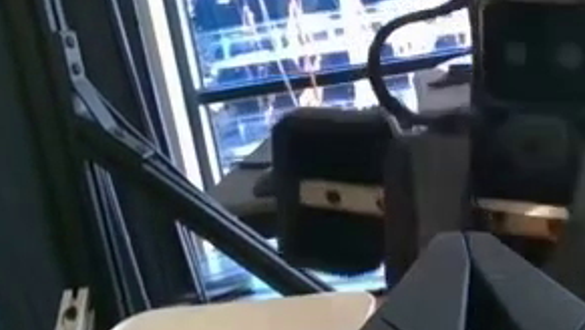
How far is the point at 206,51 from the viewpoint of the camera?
3.559m

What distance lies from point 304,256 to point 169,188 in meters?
0.273

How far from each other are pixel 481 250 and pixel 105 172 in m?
0.451

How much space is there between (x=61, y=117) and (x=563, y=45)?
385 mm

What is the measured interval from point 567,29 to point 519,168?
0.162ft

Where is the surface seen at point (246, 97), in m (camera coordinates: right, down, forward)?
(-0.229, -0.360, 3.565)

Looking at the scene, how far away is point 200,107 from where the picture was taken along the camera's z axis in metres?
3.634

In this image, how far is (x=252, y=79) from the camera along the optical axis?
3.533 meters

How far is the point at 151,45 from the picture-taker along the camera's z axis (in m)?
3.350

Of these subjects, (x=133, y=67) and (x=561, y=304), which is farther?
(x=133, y=67)

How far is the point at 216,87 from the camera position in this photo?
141.38 inches

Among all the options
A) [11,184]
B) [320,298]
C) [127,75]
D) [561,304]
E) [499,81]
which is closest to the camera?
[561,304]

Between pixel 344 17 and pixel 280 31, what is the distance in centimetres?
34.5

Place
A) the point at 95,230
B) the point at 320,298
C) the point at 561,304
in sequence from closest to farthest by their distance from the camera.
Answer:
the point at 561,304 → the point at 320,298 → the point at 95,230

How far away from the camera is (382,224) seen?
222mm

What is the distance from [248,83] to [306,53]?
0.356 metres

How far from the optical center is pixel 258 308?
49.0cm

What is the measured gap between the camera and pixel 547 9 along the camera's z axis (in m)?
0.204

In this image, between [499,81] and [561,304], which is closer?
[561,304]

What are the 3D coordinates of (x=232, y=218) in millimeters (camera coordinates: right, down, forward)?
(-42, 39, 499)

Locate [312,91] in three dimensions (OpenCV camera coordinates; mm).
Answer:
(118, -387, 3465)

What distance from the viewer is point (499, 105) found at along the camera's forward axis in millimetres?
216

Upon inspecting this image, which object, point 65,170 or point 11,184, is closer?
point 65,170
